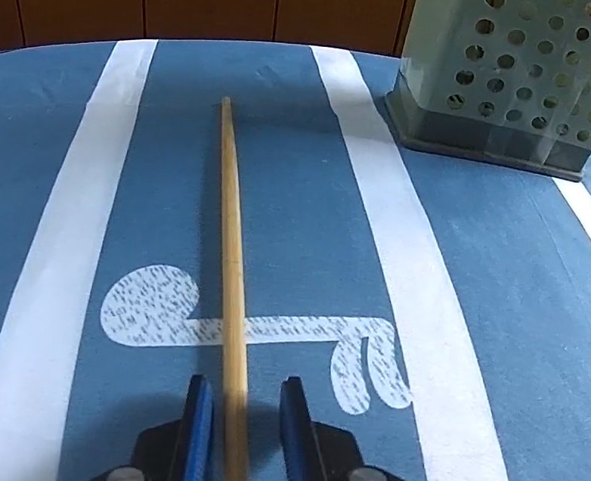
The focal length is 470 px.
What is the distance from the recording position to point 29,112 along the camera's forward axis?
8.42 inches

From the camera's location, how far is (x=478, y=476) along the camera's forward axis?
119mm

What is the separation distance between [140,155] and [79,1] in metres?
1.225

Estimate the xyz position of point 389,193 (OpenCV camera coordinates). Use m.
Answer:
(0.042, -0.021, 0.205)

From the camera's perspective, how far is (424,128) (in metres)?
0.229

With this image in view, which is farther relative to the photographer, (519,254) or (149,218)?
(519,254)

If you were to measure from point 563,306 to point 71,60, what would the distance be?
307 millimetres

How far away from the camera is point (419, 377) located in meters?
0.141

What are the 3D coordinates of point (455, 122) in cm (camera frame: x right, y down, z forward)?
(8.3, -6.2, 22.5)

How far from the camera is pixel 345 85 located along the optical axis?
27.3 centimetres

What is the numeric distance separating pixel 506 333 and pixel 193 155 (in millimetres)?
151

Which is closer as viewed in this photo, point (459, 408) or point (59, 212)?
point (459, 408)

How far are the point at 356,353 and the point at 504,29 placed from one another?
16.1 centimetres

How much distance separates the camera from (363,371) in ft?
0.458

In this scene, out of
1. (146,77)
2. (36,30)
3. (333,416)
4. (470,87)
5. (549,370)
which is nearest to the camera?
(333,416)

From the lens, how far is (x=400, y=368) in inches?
5.61

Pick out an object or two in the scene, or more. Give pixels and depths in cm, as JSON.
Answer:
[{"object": "bamboo chopstick", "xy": [233, 256], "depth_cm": 16.0}, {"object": "green perforated utensil holder", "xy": [535, 43], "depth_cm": 18.9}]

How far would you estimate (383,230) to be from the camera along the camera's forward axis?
0.187 m
